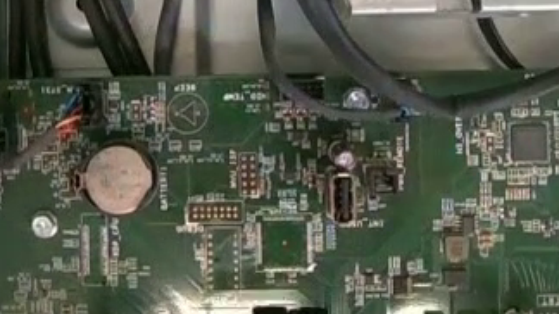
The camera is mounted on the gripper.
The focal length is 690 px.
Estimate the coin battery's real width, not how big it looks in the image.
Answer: 0.021 m
